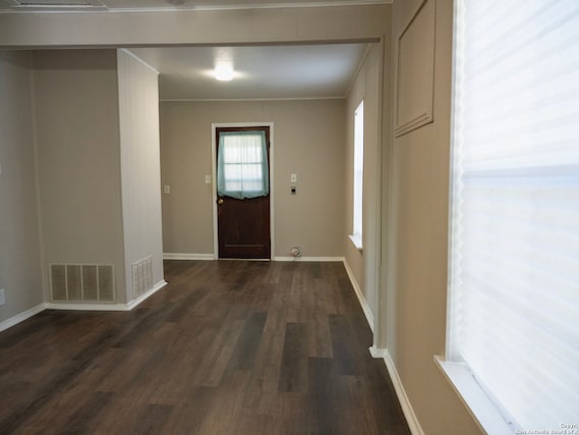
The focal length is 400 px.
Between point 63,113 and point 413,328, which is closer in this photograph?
point 413,328

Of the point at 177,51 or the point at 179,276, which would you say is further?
the point at 179,276

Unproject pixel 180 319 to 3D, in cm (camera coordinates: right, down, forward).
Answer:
(-99, 92, 361)

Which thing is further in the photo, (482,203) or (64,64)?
(64,64)

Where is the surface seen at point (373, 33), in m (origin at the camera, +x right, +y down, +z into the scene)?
(0.57, -1.24, 2.72)

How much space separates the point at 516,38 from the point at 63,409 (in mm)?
2624

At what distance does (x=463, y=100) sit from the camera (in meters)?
1.49

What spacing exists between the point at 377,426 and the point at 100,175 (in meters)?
3.13

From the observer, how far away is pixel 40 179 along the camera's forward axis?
3.72 metres

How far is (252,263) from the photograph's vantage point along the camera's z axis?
613 centimetres

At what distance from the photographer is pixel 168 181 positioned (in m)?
6.35

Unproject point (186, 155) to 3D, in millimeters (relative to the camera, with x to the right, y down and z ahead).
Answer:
(-1628, -982, 6295)

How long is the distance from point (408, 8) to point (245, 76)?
2899mm

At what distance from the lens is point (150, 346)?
9.87 feet

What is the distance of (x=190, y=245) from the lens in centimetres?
642

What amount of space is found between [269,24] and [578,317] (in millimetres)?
2548

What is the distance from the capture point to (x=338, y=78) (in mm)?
4991

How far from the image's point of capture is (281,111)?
6.16m

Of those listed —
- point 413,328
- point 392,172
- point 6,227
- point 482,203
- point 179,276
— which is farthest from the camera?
point 179,276

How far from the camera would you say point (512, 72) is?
45.0 inches

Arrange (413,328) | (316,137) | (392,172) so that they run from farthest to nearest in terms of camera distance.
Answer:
(316,137), (392,172), (413,328)

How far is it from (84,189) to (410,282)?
10.1ft

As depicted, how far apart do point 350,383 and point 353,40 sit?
7.40 feet
